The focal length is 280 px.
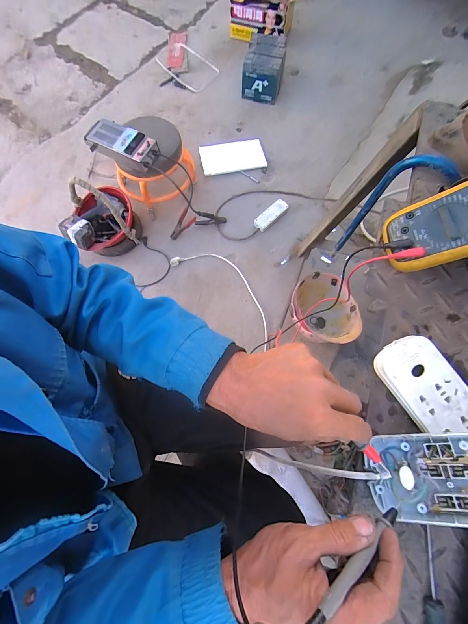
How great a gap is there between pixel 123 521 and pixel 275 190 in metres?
1.384

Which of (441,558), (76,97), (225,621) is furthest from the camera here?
(76,97)

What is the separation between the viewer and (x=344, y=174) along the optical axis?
143.1cm

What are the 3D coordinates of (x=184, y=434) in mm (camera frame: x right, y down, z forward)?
(-81, 202, 468)

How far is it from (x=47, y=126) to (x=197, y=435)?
2049 millimetres

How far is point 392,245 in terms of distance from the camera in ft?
1.226

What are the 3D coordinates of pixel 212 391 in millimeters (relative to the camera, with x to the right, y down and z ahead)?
(-21, 74, 266)

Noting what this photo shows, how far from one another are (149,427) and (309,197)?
129.3cm

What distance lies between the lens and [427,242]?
0.356 metres

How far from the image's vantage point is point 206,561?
0.863 ft

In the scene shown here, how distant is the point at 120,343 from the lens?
0.981 ft

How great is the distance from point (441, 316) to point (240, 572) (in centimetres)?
37.5

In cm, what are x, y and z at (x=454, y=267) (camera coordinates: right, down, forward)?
(32.0, -6.4, 41.1)

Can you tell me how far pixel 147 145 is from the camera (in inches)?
41.31

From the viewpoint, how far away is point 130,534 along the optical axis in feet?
1.304

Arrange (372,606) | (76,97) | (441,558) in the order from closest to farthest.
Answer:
(372,606)
(441,558)
(76,97)

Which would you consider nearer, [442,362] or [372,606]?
[372,606]

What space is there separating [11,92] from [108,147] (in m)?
1.254

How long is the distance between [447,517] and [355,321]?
2.652ft

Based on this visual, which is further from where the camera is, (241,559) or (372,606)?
(241,559)

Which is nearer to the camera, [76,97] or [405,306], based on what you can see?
[405,306]

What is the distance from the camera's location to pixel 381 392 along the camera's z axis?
0.344 metres

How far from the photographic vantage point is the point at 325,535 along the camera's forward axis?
23.6 centimetres
